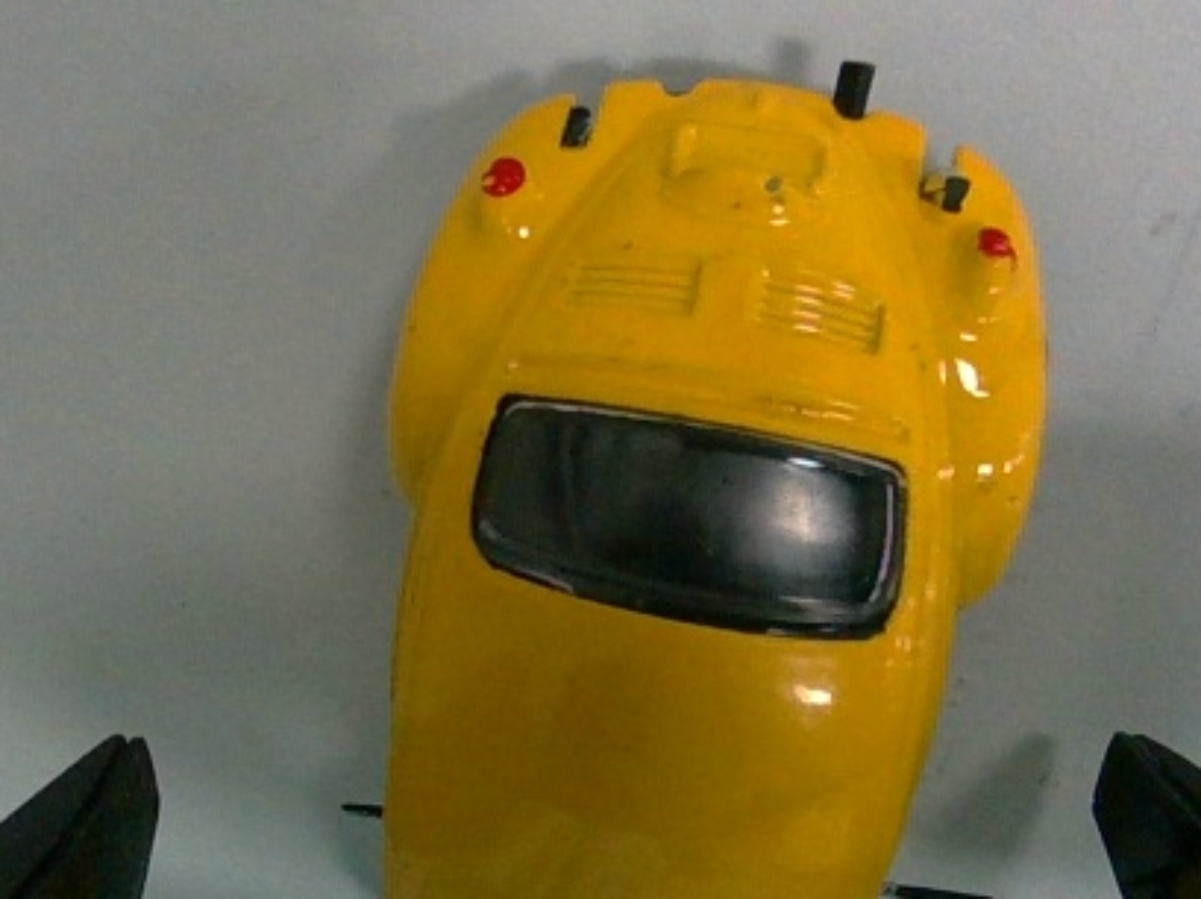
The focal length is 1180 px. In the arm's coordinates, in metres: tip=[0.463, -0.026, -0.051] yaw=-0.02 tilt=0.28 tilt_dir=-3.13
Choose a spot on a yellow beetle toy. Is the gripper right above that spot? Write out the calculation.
Yellow beetle toy: pixel (691, 656)
Where the gripper would land: (603, 745)
Error right in the picture ~ 0.007 m
Error up in the picture ~ 0.023 m
Picture right, in the arm's axes = (cos(yaw), sin(yaw)) = (cos(-0.02), sin(-0.02)) = (1.000, -0.020)
Picture up, in the arm's axes = (-sin(yaw), cos(yaw)) = (0.020, 1.000)
Move = error right * picture right + error up * picture up = 0.007 * (1.000, -0.020) + 0.023 * (0.020, 1.000) = (0.007, 0.023) m
Goal = tip + move = (0.463, -0.026) + (0.007, 0.023) = (0.470, -0.003) m
Length of the move = sqrt(0.007**2 + 0.023**2) = 0.024 m
Lined up (within 0.02 m)? 0.024 >= 0.02, so no
